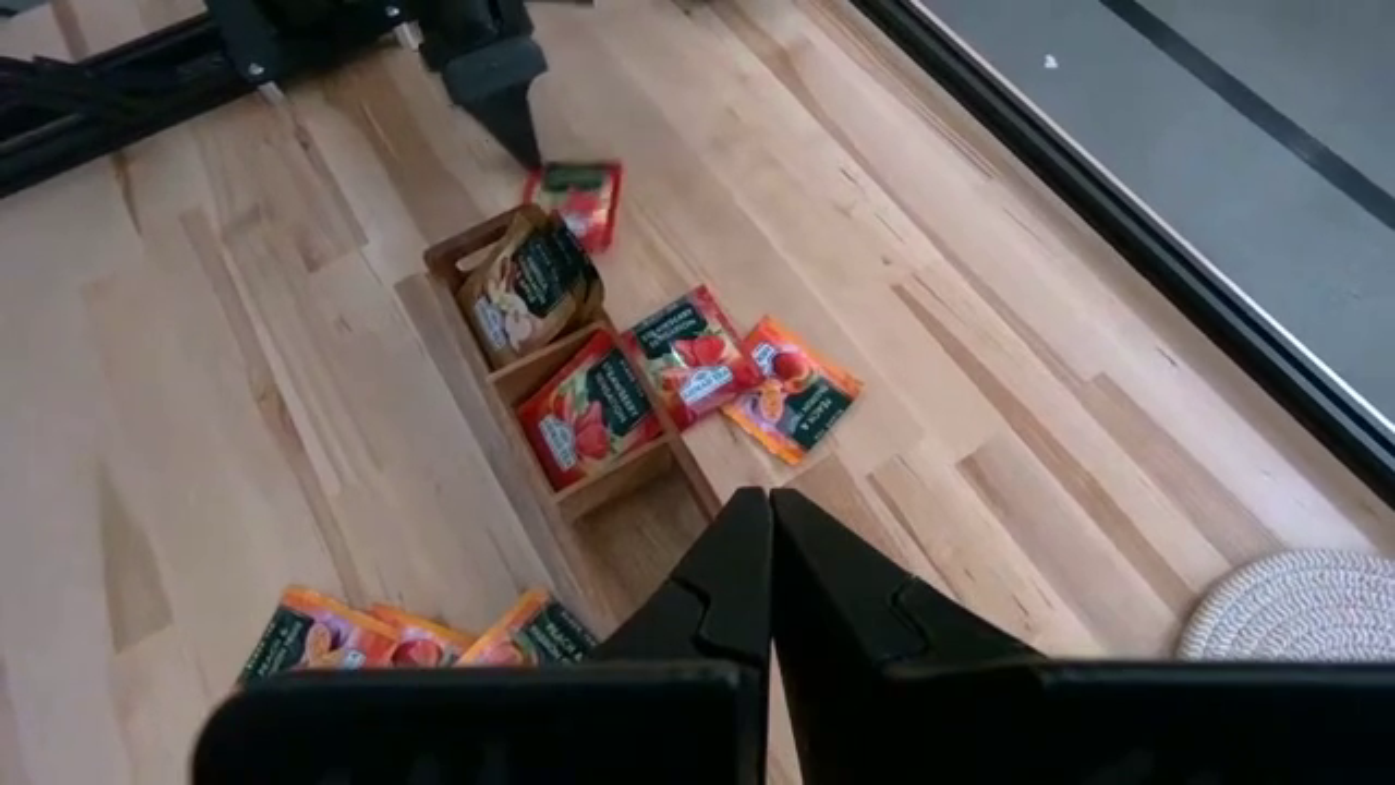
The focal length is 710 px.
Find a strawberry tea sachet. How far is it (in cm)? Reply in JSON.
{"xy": [787, 413], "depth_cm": 41.3}
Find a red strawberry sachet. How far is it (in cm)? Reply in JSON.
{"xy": [681, 345], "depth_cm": 42.9}
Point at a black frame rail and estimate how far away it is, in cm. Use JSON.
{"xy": [1335, 415], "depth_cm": 39.4}
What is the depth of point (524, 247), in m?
0.388
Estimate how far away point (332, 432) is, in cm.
41.9
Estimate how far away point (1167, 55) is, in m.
1.686
